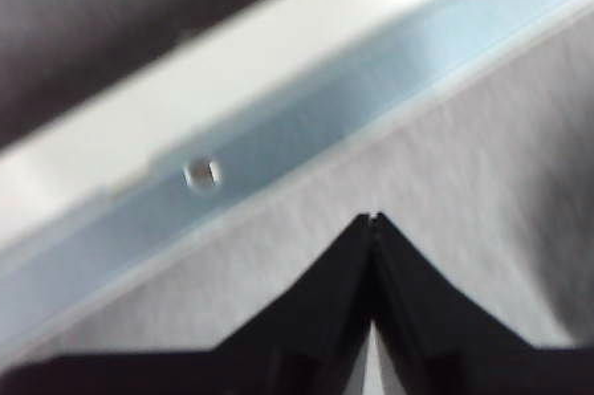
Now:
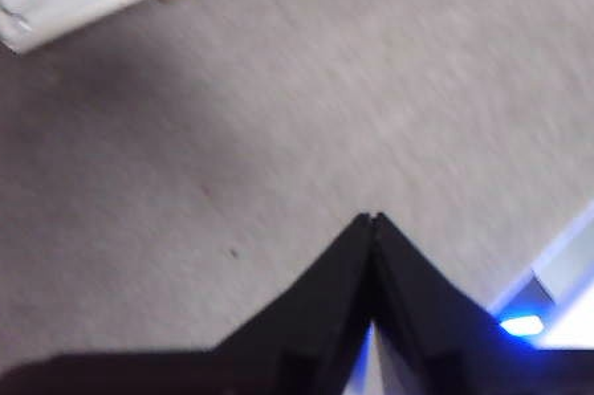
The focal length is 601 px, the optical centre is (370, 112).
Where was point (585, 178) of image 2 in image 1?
out of view
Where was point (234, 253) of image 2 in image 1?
out of view
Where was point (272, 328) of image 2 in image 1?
on the gripper
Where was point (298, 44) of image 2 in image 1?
[434, 213]
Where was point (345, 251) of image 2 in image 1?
on the gripper
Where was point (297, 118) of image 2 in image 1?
hidden
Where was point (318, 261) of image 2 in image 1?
on the gripper
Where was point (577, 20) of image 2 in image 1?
out of view
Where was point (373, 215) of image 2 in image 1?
on the gripper
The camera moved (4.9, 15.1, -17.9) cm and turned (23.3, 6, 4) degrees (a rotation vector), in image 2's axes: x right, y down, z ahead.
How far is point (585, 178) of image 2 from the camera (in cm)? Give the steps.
Match in image 1: out of view, so can't triangulate
Depth ≈ 37.5 cm
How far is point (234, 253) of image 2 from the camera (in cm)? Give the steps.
Match in image 1: out of view, so can't triangulate
Depth ≈ 31.0 cm
